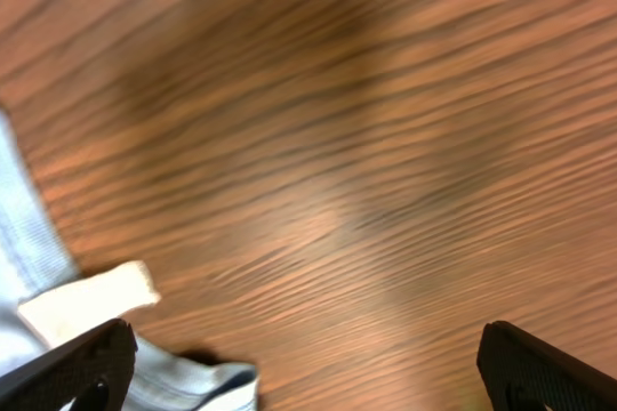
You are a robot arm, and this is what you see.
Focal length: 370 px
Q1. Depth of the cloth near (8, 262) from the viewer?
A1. Roughly 6.2 inches.

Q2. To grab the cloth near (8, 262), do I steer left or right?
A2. Left.

